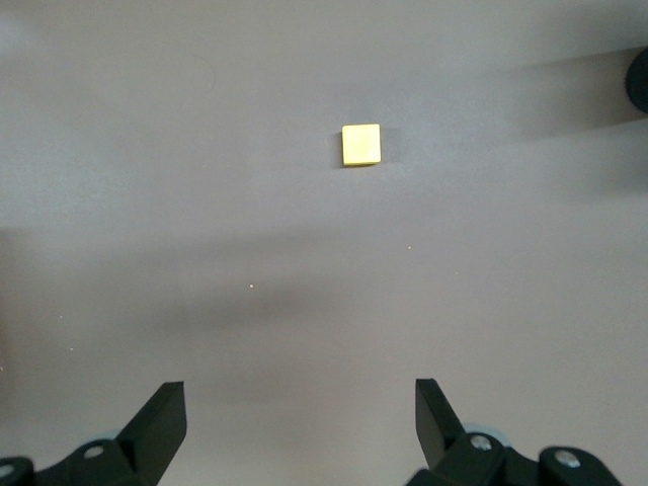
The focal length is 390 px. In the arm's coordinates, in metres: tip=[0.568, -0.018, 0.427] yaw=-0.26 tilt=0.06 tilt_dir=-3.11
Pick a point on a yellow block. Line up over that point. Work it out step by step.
Yellow block: pixel (360, 139)
Spot straight below the gripper: (332, 247)
Error right in the image ≈ 0.039 m
Error up in the image ≈ 0.149 m
Image right, in the arm's axes = (cos(yaw), sin(yaw)) = (cos(-0.26), sin(-0.26)) = (0.966, -0.257)
Image up, in the arm's axes = (-sin(yaw), cos(yaw)) = (0.257, 0.966)
Move = error right × image right + error up × image up = 0.039 × (0.966, -0.257) + 0.149 × (0.257, 0.966) = (0.076, 0.134) m
Target = tip + move = (0.568, -0.018) + (0.076, 0.134) = (0.644, 0.116) m
Distance to move = √(0.076² + 0.134²) = 0.154 m
Already lined up (within 0.02 m)? 0.154 ≥ 0.02, so no
